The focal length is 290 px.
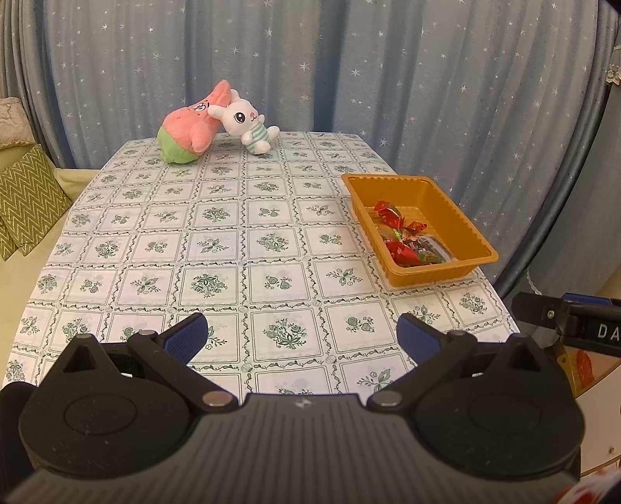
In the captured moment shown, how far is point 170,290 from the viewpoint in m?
0.398

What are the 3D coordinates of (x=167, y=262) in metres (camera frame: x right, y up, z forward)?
(-0.222, -0.027, 0.439)

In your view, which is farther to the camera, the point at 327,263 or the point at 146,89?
the point at 146,89

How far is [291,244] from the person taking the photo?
49.7 centimetres

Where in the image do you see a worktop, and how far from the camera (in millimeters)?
(233,248), 479 millimeters

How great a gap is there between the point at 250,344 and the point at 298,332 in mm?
65

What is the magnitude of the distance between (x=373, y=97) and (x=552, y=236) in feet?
3.330

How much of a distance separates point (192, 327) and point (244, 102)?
2.346ft

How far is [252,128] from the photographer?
2.335ft

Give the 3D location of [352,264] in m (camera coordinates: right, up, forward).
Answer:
(0.082, -0.031, 0.473)

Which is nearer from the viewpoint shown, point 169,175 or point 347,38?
point 169,175

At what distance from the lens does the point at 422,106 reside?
90.4cm

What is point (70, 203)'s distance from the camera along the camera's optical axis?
106.4 cm

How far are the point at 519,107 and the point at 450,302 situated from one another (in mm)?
1028

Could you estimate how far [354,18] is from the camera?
727mm

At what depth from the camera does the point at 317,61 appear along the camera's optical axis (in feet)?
2.591

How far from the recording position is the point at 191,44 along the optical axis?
0.842 meters

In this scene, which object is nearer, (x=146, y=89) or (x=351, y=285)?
(x=351, y=285)
